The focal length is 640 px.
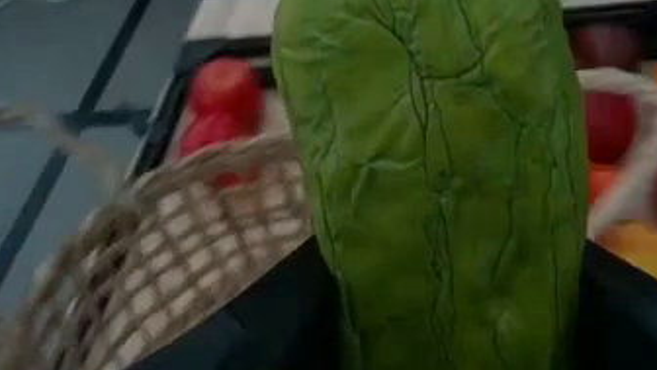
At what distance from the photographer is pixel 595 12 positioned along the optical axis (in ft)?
2.044

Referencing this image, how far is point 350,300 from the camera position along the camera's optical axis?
0.087 m

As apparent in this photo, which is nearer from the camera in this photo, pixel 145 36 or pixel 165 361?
pixel 165 361

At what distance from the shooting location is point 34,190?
2.080 meters

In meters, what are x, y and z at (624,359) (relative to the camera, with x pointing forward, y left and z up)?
(0.074, -0.036, -0.021)

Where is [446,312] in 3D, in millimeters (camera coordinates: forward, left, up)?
(84, -16, -17)

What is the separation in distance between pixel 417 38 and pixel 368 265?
0.030 meters

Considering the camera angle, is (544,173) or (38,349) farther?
(38,349)

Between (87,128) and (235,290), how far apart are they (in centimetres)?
186.4

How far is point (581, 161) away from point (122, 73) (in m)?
2.422

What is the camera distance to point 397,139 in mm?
80

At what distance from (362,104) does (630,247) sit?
0.439 meters

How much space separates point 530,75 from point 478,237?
0.022 m

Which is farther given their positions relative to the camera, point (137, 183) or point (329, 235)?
point (137, 183)

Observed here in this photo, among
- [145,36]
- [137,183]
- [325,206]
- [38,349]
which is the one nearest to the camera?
[325,206]

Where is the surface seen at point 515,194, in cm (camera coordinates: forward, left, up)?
(8.0, -2.4, -0.1)

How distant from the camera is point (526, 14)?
77 millimetres

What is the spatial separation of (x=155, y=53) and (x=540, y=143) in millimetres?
2429

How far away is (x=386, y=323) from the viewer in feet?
0.284

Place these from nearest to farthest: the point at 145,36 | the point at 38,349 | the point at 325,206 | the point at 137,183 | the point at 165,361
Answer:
1. the point at 165,361
2. the point at 325,206
3. the point at 38,349
4. the point at 137,183
5. the point at 145,36

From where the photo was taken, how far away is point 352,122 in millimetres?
82

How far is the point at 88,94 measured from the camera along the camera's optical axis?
2.325 metres

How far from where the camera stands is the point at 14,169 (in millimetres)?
2174
